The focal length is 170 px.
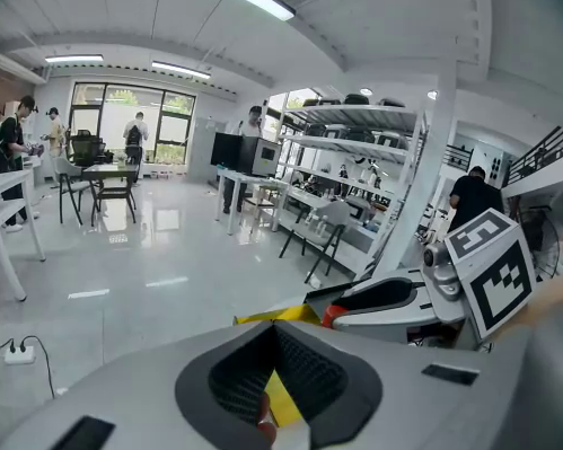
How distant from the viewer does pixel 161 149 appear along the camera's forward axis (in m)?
4.204

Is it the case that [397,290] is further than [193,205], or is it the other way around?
[193,205]

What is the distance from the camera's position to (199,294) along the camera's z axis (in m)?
1.185

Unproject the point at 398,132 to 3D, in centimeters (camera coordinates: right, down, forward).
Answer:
(150.6, -120.2, 180.7)

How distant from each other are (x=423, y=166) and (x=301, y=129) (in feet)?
19.306

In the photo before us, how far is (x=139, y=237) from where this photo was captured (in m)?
1.579

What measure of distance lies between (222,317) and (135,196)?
300.5cm

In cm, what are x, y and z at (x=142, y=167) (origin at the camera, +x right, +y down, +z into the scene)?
(-369.4, -158.5, 368.5)

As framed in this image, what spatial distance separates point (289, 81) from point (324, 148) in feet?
6.275

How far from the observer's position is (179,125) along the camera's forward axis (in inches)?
166.35

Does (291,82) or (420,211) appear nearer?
(420,211)

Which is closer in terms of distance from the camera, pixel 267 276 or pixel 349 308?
pixel 349 308

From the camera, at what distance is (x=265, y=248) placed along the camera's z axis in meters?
2.113

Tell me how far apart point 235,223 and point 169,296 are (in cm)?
161.9

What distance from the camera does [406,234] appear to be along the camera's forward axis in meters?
1.743

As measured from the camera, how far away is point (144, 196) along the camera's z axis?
8.877ft

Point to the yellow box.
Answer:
[274, 316]

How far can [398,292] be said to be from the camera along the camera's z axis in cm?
16.9
